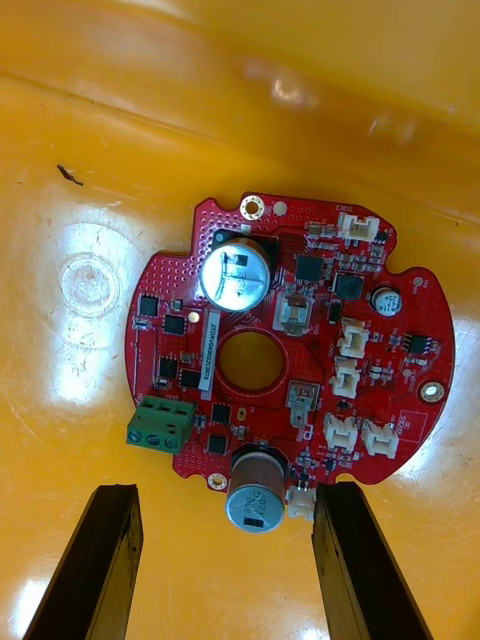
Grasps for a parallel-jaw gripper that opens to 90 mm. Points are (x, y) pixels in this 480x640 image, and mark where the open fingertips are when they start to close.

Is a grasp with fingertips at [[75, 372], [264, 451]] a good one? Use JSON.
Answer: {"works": false, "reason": "blocked"}

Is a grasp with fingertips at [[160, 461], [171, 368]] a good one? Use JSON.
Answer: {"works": true}

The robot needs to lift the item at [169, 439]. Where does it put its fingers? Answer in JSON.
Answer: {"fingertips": [[165, 460], [169, 368]]}

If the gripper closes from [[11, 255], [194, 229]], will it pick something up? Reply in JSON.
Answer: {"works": false, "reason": "finger_hits_object"}

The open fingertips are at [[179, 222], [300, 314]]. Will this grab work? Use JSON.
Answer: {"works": true}

